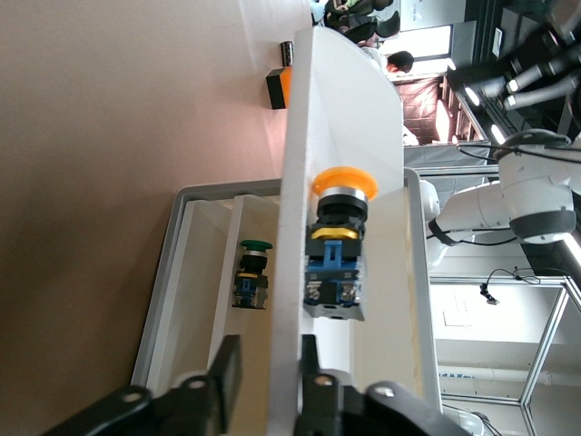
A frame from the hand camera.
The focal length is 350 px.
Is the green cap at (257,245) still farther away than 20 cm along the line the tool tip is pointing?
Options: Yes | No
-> Yes
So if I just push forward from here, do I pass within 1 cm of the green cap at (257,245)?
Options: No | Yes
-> No
